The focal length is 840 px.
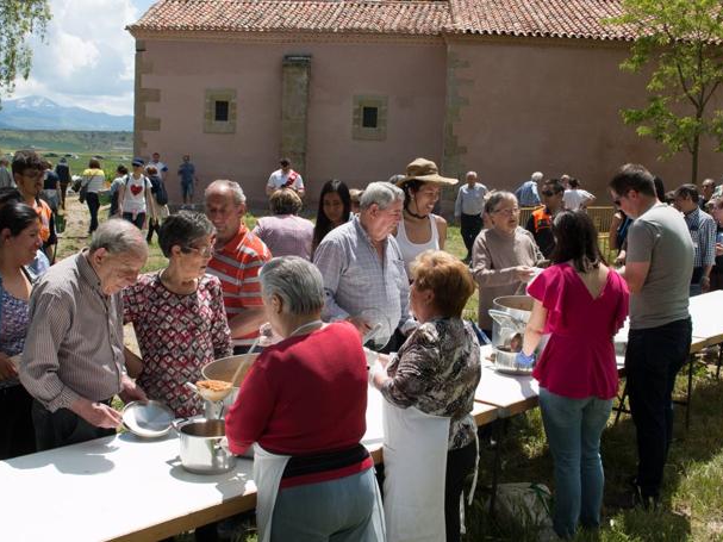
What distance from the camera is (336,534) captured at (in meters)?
2.76

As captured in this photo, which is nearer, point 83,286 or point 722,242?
point 83,286

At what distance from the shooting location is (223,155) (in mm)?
24644

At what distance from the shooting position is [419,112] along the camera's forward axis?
23.9 meters

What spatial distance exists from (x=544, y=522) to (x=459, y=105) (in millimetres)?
19430

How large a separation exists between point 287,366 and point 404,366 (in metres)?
0.67

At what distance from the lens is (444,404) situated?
3.16 metres

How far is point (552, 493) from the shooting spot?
16.1ft

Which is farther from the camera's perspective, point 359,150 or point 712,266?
point 359,150

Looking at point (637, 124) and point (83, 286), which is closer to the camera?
point (83, 286)

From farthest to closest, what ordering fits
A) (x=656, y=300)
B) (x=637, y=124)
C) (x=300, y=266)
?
(x=637, y=124)
(x=656, y=300)
(x=300, y=266)

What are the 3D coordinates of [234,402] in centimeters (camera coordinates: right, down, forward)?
(-44, 45, 291)

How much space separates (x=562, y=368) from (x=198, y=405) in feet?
5.48

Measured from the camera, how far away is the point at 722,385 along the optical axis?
24.2 ft

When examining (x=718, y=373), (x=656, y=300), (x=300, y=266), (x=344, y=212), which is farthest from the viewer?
(x=718, y=373)

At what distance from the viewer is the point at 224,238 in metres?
4.27

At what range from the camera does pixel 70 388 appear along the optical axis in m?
3.08

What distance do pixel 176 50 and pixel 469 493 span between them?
74.8ft

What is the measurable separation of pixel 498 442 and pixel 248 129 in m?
21.1

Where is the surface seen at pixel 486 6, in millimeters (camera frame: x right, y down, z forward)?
(3506, -7420, 23794)

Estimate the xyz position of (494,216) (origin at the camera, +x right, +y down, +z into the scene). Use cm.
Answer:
(84, -35, 536)

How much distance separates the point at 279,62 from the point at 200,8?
127 inches

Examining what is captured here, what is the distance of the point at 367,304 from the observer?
4369 millimetres
